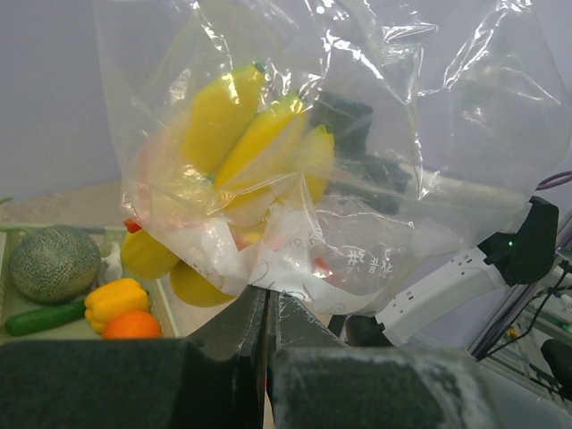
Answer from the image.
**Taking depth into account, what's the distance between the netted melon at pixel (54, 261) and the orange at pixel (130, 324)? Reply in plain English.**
Approximately 14.2 centimetres.

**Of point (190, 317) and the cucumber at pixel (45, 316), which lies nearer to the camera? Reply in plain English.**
That would be the cucumber at pixel (45, 316).

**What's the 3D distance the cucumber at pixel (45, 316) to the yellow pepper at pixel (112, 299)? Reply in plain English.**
Roughly 9.0 centimetres.

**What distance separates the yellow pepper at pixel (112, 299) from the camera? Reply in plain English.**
That's 51.8 centimetres.

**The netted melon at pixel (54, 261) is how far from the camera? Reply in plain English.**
48.7 centimetres from the camera.

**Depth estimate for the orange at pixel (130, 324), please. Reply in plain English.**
Somewhere near 48.4 centimetres.

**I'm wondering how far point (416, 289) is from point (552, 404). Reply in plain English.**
I'd say 58.4 centimetres.

